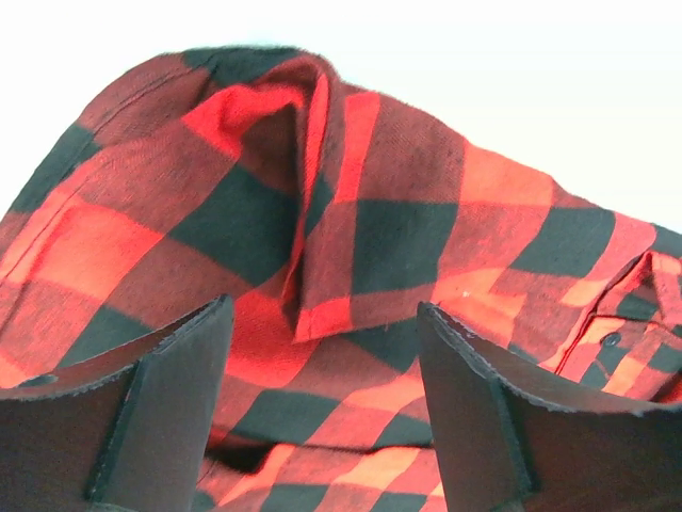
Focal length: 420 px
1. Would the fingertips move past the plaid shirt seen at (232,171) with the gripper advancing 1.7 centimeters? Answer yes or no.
no
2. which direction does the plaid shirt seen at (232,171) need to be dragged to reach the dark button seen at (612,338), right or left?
right
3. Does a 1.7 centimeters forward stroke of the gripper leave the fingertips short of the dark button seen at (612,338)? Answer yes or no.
yes
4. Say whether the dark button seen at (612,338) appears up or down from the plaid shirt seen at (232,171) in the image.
down
